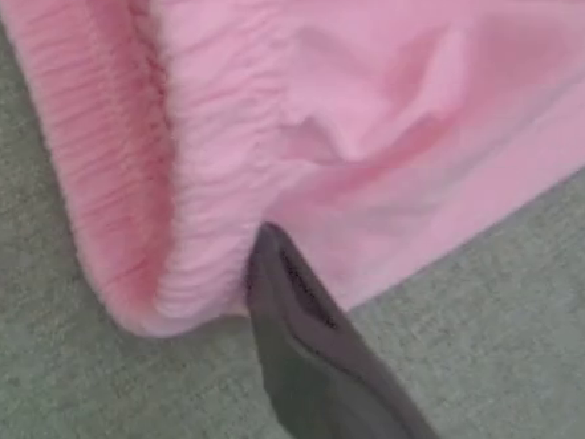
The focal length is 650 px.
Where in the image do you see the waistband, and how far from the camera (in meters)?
(171, 275), 0.096 meters

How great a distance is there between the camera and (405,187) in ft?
0.386

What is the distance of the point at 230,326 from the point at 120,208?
27 millimetres

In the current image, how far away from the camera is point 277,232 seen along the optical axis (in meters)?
0.104

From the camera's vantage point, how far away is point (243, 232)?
0.326 feet

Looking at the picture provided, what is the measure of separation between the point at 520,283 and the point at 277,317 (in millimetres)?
62

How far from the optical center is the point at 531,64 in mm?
124

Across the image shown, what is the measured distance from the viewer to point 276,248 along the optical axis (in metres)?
0.100

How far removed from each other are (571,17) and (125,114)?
0.077m

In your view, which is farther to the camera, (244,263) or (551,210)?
(551,210)

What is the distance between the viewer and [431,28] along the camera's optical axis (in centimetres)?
12.2

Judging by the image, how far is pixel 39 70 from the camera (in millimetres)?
95

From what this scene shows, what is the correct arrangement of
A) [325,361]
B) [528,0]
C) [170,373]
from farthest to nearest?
1. [528,0]
2. [170,373]
3. [325,361]

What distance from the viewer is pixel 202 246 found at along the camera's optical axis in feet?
0.313

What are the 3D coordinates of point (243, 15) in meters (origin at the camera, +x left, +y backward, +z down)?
(0.007, -0.092, -0.029)

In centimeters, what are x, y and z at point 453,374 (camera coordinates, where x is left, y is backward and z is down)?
(-2.7, -12.8, 2.7)

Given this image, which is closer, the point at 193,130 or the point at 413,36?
the point at 193,130

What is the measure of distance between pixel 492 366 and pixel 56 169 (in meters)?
0.086
